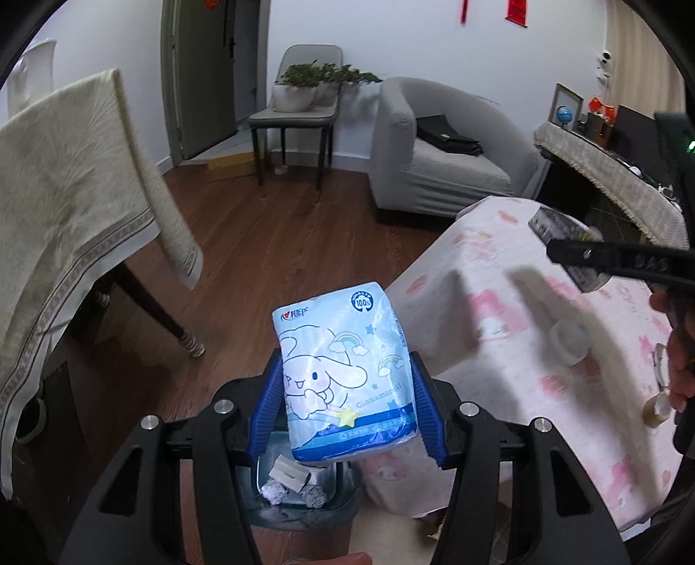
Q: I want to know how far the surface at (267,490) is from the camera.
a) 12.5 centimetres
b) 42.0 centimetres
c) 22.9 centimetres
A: b
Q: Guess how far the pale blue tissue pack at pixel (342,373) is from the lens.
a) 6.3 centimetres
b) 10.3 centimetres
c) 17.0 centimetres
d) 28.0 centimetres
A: b
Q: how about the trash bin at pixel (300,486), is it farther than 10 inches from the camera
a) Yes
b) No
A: a
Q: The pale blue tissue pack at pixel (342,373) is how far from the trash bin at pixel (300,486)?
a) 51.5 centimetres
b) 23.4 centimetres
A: a
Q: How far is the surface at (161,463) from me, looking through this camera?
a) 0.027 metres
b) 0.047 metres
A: b
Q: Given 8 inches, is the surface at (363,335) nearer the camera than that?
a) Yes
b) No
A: a
